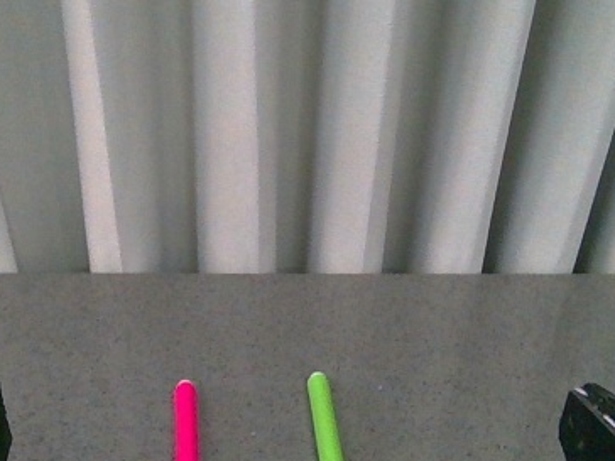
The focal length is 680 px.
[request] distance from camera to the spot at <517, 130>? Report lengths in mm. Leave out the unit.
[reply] 647
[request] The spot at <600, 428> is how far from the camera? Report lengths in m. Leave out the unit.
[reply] 0.095
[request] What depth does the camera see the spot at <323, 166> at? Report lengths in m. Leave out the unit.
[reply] 0.640
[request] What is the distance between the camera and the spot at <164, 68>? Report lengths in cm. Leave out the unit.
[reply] 60.1
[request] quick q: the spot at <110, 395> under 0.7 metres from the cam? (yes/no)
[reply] yes
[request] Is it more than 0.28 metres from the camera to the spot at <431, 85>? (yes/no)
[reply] yes
